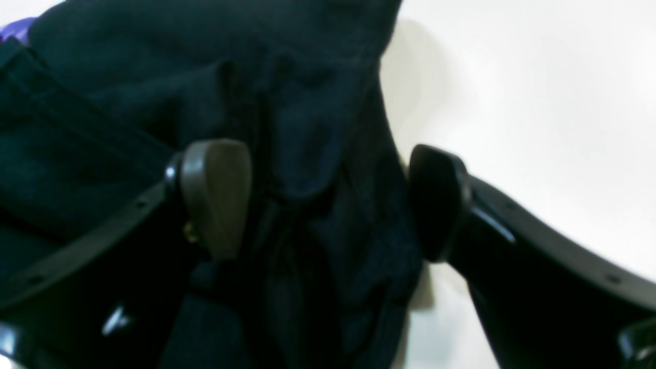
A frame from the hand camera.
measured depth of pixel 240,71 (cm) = 12.4
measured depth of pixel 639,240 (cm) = 11.9
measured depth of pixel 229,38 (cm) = 12.7
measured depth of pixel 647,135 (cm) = 12.2
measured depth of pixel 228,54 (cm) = 12.7
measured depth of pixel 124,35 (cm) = 13.3
